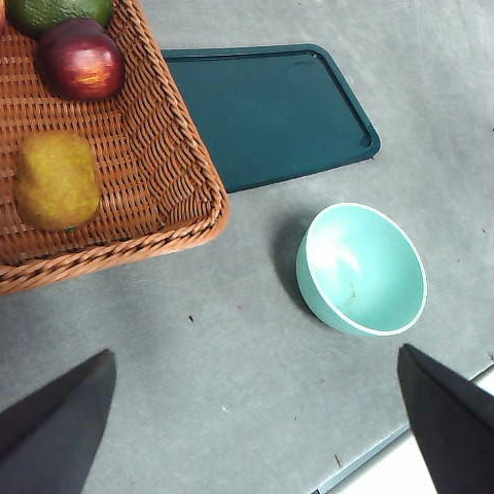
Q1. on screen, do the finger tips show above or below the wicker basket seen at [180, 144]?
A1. In the shot, the finger tips are below the wicker basket seen at [180, 144].

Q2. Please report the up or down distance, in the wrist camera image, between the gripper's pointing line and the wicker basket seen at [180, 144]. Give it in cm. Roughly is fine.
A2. Target offset 2 cm up.

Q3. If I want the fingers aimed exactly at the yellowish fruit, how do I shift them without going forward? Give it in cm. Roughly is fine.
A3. Translate 13 cm left and 0 cm up.

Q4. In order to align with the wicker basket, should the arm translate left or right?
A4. Left, that's it.

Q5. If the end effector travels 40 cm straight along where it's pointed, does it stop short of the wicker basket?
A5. No.

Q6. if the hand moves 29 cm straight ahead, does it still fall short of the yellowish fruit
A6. No.

